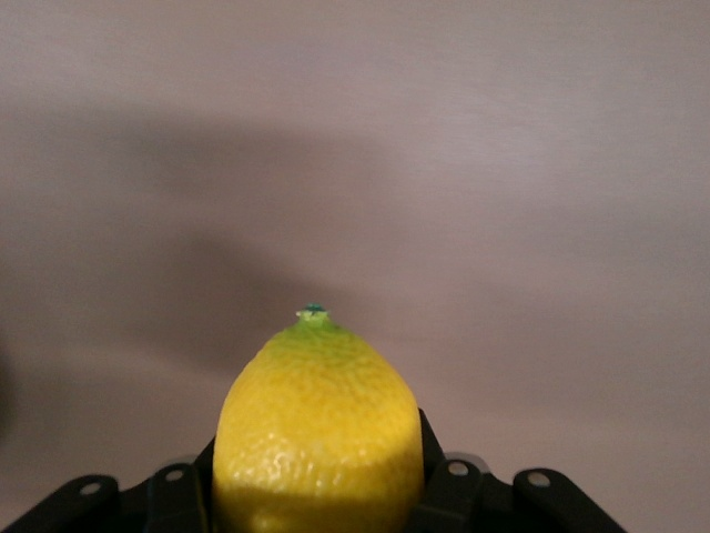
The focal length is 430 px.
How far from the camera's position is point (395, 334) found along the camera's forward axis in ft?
0.868

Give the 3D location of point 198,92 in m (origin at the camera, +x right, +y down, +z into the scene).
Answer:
(-0.083, -0.091, 0.222)

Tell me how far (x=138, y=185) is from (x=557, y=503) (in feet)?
0.784

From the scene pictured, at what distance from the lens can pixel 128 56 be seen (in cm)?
21.7

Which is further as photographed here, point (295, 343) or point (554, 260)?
point (554, 260)

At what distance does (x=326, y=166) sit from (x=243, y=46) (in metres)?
0.072

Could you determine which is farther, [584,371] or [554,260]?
[584,371]

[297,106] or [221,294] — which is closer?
[297,106]

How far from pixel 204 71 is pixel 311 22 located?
6.0 cm

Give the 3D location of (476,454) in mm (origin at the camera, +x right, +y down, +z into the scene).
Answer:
(80, 126, 290)

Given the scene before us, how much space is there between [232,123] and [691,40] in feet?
0.784

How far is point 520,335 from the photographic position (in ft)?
0.869

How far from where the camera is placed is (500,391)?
27.6cm

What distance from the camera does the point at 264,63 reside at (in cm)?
21.9

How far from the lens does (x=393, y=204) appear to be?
0.241m

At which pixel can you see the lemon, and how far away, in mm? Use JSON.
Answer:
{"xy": [320, 444], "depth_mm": 102}

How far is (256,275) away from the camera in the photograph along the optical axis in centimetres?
25.2

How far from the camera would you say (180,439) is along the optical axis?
0.285 m
